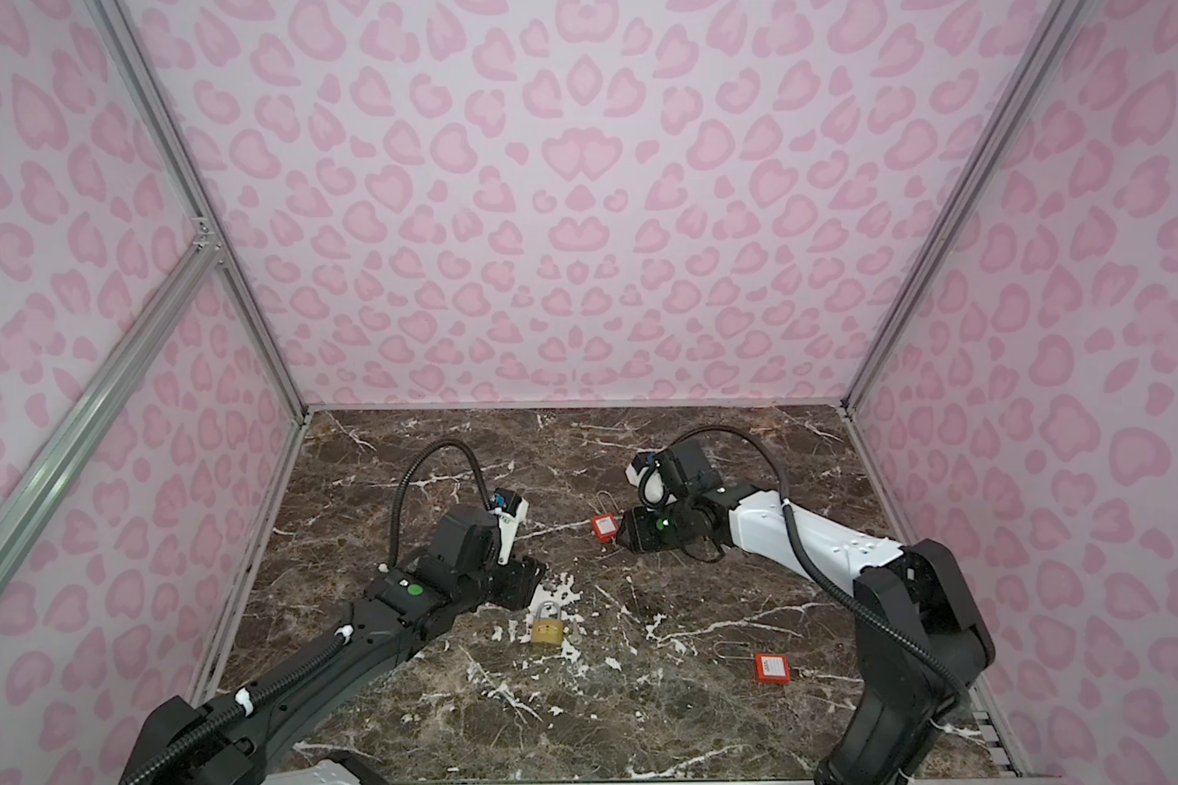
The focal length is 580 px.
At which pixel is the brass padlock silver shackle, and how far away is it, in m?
(548, 621), 0.933 m
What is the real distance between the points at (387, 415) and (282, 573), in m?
0.39
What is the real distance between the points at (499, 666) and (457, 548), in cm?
34.1
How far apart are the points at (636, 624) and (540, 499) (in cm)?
28.8
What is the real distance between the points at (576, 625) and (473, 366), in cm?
56.1
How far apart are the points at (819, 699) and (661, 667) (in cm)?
22.9
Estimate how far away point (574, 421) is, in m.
1.21
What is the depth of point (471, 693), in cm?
85.7
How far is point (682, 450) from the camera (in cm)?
74.8
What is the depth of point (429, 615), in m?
0.59
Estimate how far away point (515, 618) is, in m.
0.93
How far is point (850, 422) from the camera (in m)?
1.23
